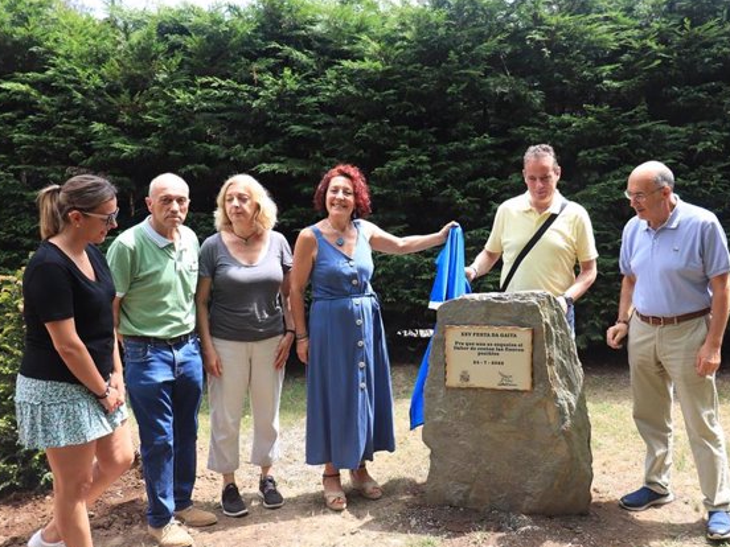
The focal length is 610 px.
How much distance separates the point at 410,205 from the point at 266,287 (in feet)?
13.1

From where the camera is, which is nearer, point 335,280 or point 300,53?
point 335,280

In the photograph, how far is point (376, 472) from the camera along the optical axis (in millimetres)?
4333

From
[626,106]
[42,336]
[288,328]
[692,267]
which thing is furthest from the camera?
[626,106]

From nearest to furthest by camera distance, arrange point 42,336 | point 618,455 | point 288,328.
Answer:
point 42,336 < point 288,328 < point 618,455

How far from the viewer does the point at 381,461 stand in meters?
4.54

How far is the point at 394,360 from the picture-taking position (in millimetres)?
7786

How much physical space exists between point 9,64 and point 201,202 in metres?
2.80

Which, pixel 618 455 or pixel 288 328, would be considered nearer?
pixel 288 328

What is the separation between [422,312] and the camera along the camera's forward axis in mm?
7407

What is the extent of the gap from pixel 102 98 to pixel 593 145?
5728mm

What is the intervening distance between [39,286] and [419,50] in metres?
5.61

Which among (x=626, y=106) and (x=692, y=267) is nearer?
(x=692, y=267)

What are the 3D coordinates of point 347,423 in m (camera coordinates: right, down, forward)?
(-0.10, 0.89, 3.60)

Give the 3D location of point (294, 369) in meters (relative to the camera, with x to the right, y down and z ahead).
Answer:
(-0.89, 1.21, 7.70)

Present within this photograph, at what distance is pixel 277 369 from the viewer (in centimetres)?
368

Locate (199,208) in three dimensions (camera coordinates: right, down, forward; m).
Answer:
(-2.07, -0.82, 7.73)

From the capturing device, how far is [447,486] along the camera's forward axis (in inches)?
140

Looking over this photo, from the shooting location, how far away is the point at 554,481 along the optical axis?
333 centimetres

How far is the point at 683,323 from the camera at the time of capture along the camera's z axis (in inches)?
127

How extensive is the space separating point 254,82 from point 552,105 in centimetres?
361

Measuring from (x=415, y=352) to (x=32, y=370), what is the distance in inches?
220

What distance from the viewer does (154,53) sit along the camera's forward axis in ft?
24.2
